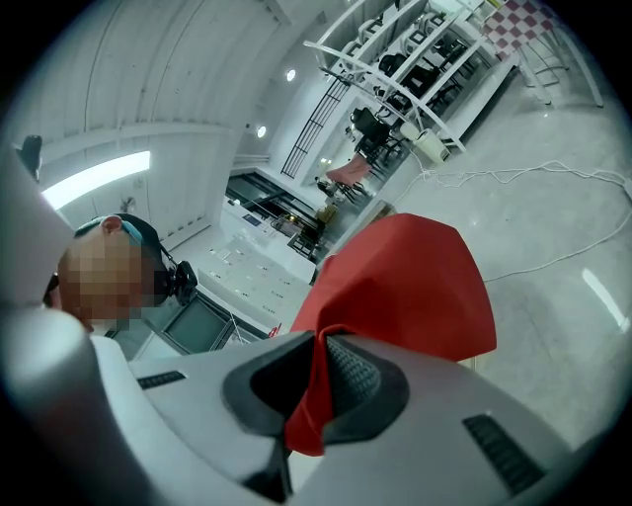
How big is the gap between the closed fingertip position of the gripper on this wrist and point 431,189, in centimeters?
191.8

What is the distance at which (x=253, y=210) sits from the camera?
14.543ft

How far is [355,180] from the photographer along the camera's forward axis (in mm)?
2597

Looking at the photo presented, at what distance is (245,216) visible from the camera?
361.0 cm

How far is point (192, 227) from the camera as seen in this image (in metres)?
2.421

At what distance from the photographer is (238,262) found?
2.192 metres

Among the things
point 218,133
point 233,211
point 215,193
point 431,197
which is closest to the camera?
point 431,197

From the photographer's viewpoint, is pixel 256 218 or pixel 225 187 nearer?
pixel 225 187

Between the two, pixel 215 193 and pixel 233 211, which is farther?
pixel 233 211

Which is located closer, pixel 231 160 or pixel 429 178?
pixel 429 178

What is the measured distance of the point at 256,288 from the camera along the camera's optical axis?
2102 mm

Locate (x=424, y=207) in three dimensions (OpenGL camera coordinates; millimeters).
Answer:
(1111, 512, -1328)

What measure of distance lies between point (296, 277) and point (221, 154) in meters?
2.539

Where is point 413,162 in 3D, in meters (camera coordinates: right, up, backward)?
(1.289, 1.259, -1.622)

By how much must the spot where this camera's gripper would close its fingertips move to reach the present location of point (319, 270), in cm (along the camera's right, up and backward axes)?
(4.9, -22.9, -285.1)

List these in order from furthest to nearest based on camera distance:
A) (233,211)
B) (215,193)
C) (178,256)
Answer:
(233,211), (215,193), (178,256)

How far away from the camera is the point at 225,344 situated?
1946 mm

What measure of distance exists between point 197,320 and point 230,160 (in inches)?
107.30

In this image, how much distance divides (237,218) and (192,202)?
1285 mm

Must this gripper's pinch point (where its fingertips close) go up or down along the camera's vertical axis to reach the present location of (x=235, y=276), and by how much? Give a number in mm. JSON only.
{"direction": "down", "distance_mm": 240}

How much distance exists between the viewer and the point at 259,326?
2233mm

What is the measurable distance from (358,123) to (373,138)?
1.537 feet

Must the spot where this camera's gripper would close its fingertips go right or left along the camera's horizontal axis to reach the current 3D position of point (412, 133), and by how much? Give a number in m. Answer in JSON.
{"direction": "right", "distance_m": 1.161}

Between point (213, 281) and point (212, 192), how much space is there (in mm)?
1778

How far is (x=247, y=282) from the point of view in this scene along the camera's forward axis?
207.6 cm

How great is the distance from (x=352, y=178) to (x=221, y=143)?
7.817ft

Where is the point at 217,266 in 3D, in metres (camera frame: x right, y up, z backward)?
(-1.453, -0.149, -1.953)
